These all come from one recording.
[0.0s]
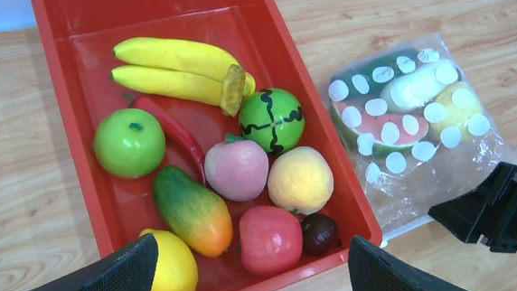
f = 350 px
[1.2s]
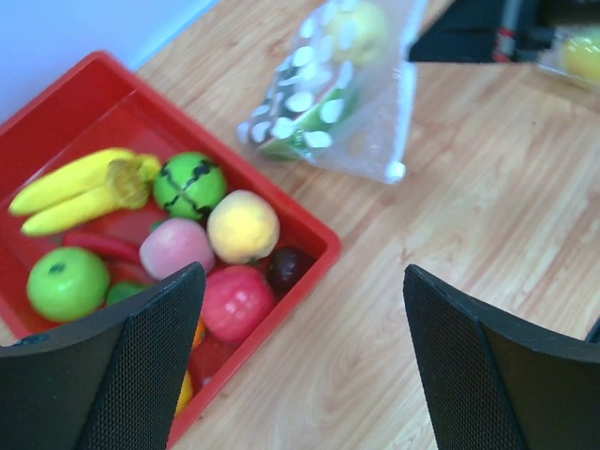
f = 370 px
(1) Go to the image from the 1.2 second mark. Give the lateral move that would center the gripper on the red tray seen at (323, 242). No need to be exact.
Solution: Should be 18mm right.
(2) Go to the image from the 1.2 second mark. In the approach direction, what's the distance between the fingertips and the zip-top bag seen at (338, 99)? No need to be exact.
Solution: Around 271mm to go.
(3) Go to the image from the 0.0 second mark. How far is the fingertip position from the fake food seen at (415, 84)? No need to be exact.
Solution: It measures 444mm.
